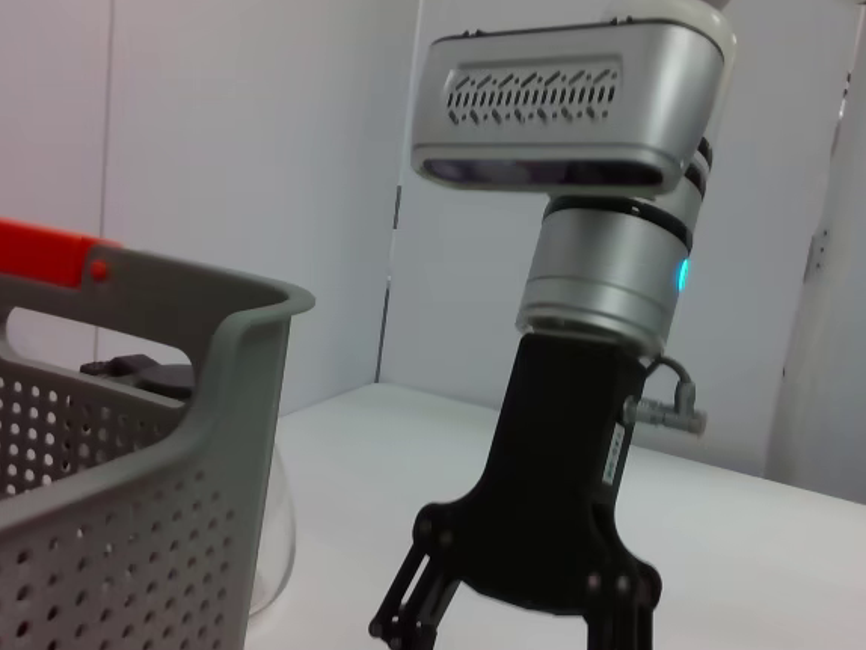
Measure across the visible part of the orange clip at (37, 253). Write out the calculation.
Physical size ≈ 2.4 cm
Edges: (33, 279), (43, 228)
Size in the image = √((43 − 33)² + (279 − 228)²) = 52 px
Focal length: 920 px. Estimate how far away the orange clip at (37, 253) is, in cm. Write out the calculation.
Distance = focal length × physical size ÷ size in the image = 920 × 2.4 ÷ 52 = 42.5 cm
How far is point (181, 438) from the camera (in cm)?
28.0
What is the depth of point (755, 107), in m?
0.808
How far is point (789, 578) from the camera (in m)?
0.619
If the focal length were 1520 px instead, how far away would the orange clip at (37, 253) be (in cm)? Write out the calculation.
Distance = focal length × physical size ÷ size in the image = 1520 × 2.4 ÷ 52 = 70.2 cm
